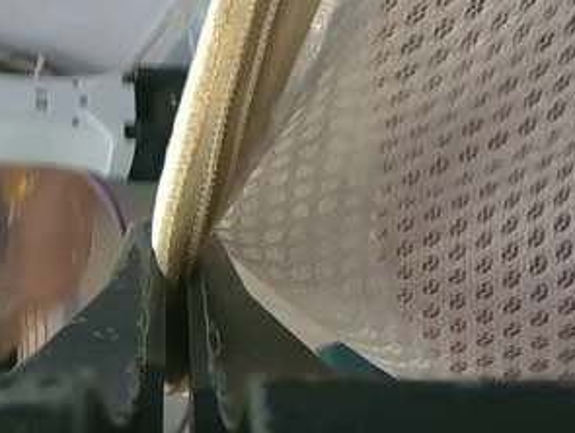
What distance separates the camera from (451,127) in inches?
6.35

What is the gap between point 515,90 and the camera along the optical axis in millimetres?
164

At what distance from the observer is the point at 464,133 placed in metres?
0.163

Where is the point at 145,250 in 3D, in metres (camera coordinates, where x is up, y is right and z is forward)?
(-0.005, -0.022, 0.115)

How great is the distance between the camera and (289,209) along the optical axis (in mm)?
144

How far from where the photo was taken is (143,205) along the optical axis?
0.827 m

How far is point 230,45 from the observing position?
0.103 m

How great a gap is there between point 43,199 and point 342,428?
883 mm

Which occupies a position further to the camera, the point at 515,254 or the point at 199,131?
the point at 515,254

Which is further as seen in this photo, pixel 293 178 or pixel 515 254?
pixel 515 254

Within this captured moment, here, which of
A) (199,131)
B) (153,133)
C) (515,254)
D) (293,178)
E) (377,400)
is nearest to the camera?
(377,400)

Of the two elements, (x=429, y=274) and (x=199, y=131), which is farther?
(x=429, y=274)

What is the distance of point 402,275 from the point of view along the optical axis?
0.160 meters

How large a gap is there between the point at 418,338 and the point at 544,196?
0.135 ft

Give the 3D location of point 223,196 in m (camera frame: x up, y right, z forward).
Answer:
(0.003, -0.009, 0.109)

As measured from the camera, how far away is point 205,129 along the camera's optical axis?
106 mm

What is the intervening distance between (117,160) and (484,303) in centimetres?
40.6

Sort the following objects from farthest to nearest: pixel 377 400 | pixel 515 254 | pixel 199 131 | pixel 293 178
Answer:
pixel 515 254 > pixel 293 178 > pixel 199 131 > pixel 377 400

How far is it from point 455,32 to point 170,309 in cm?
8.6

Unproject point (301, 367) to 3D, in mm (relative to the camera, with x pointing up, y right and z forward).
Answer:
(-15, 1, 80)

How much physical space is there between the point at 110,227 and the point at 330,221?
2.485 feet

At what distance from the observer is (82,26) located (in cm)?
87.2
